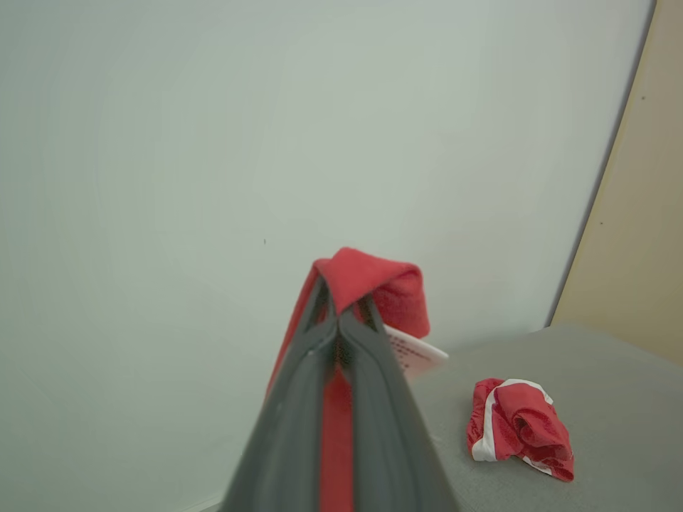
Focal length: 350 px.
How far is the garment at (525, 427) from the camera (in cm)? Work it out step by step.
Real span ≈ 12.5 cm
Edge pixels: (518, 457), (536, 383)
Span in the image = √((536 - 518)² + (457 - 383)²) = 76 px
Distance from the camera = focal length · real span / span in the image = 350 · 12.5 / 76 = 57.6 cm
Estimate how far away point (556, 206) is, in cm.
127.7
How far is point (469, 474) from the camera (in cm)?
54.0
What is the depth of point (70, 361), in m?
0.464
